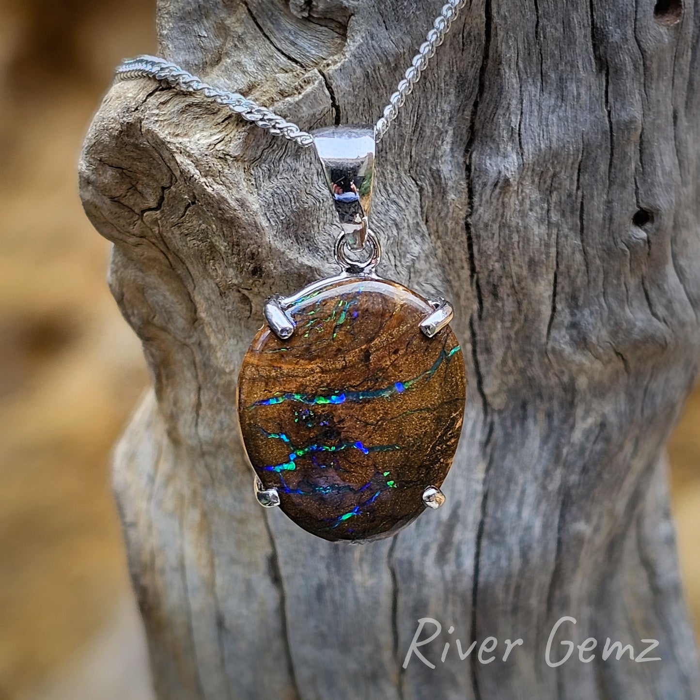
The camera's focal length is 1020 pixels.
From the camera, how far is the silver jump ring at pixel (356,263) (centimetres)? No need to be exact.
Roughly 9 centimeters.

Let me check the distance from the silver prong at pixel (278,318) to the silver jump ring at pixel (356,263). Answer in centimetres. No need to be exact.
Roughly 1 centimeter.

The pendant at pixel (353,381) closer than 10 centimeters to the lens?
Yes.

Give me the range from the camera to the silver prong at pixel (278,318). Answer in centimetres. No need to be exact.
Roughly 8 centimeters.

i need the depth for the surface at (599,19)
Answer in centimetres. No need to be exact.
Roughly 9 centimeters.

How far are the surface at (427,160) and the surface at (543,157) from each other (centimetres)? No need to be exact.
Roughly 1 centimeter.

